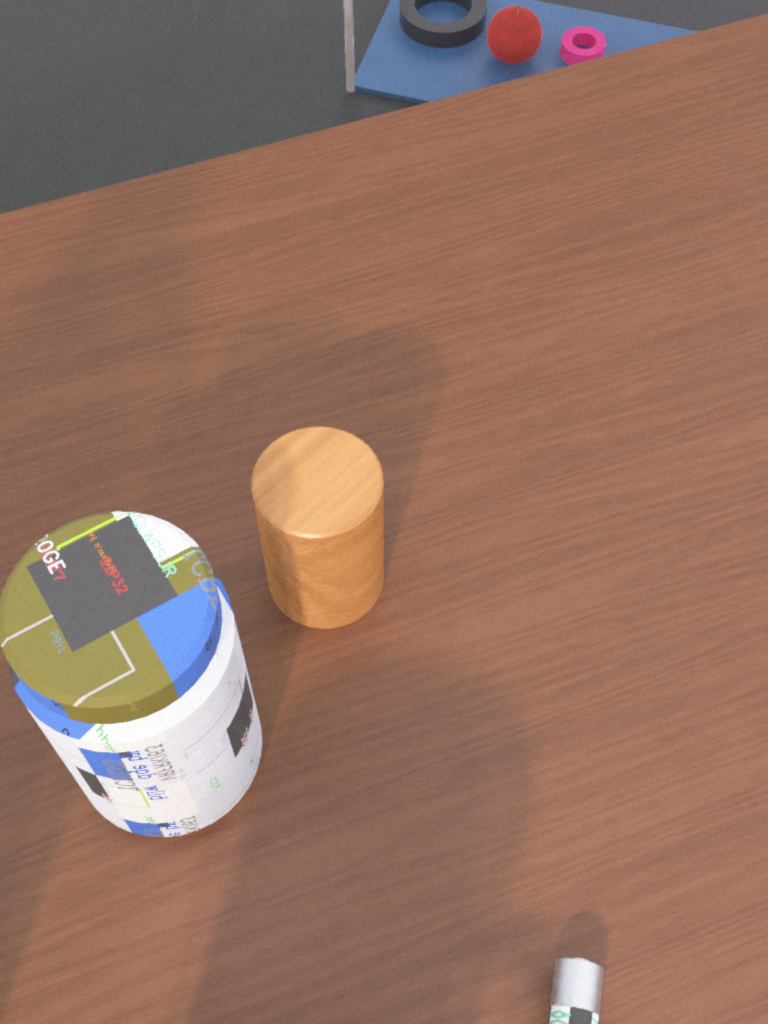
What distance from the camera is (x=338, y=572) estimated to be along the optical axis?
388mm

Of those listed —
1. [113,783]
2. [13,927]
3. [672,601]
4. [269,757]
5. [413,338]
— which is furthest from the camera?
[413,338]

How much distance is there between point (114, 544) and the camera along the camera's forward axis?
0.314m

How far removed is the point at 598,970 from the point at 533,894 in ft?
0.105

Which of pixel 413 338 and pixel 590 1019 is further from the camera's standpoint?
pixel 413 338

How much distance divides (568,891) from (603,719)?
2.31 inches

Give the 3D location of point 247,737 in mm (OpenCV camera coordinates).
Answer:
(-41, 68, 365)

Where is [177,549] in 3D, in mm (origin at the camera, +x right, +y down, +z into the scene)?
(-53, 10, 313)

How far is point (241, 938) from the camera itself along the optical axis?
37.0 cm

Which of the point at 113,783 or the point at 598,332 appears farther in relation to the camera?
the point at 598,332

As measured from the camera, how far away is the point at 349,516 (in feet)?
1.215

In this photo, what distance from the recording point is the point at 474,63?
157.9 cm

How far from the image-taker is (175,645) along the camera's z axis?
299 mm

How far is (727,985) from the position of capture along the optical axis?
0.363 metres

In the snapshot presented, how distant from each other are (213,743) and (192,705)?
0.029m

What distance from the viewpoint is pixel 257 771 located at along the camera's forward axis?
0.397 metres

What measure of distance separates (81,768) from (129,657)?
0.176 ft
